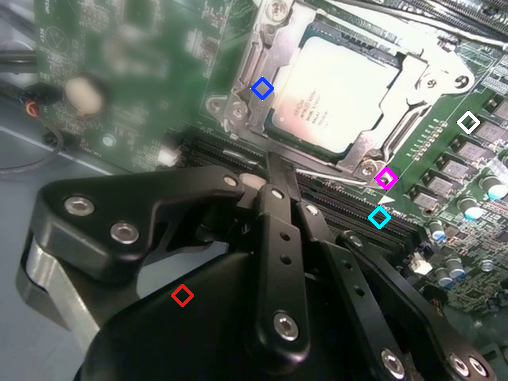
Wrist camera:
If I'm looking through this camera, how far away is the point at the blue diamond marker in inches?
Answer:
5.6 in
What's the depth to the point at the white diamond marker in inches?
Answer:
5.5 in
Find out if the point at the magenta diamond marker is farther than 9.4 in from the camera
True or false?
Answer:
false
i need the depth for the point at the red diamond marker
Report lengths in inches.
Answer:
2.7 in
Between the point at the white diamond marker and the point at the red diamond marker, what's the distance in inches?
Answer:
5.7 in
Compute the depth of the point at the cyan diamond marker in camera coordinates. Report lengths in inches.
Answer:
6.9 in
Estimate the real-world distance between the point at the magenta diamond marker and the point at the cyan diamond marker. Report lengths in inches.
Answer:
1.0 in
